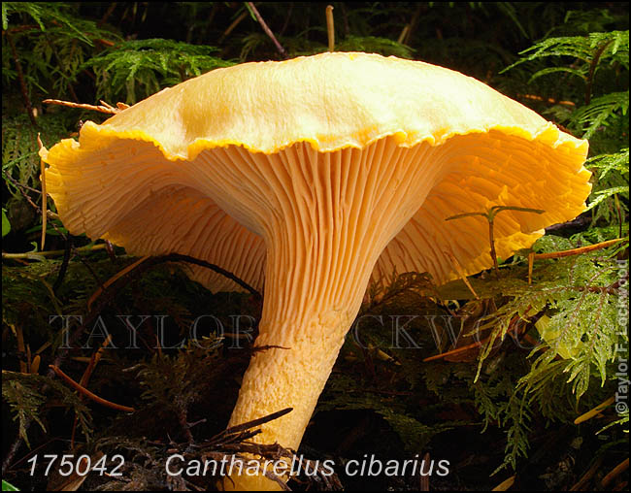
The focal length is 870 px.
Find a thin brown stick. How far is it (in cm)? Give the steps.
Position in the image: (43, 191)
Endpoints: (38, 132), (43, 248)
Size in the image = √((43 - 38)² + (248 - 132)²) = 116 px
Real size ≈ 1.8 cm
Distance from the camera = focal length · real size / size in the image = 870 · 1.8 / 116 = 13.5 cm
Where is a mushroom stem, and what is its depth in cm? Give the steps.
Position in the image: (315, 259)
Endpoints: (248, 486), (347, 148)
Size in the image = √((347 - 248)² + (486 - 148)²) = 352 px
Real size ≈ 4.9 cm
Distance from the camera = focal length · real size / size in the image = 870 · 4.9 / 352 = 12.1 cm
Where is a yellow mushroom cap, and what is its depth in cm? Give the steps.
Position in the image: (318, 192)
Endpoints: (62, 212), (586, 173)
Size in the image = √((586 - 62)² + (212 - 173)²) = 525 px
Real size ≈ 7.2 cm
Distance from the camera = focal length · real size / size in the image = 870 · 7.2 / 525 = 11.9 cm
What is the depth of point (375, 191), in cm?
11.7
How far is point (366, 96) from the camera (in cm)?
10.1
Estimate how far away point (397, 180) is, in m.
0.117
